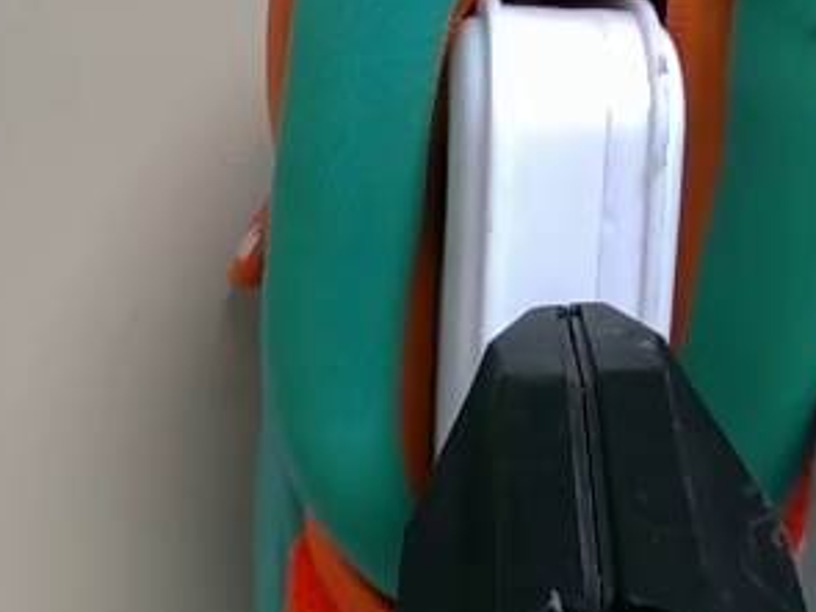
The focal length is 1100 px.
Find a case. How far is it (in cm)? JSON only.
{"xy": [560, 203], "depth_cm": 14.4}
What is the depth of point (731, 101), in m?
0.146
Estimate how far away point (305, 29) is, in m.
0.146
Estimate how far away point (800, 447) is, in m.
0.156
